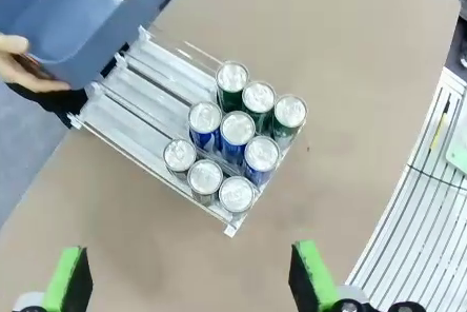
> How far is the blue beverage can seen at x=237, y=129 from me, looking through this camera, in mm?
555 millimetres
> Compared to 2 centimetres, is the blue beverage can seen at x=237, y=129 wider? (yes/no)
yes
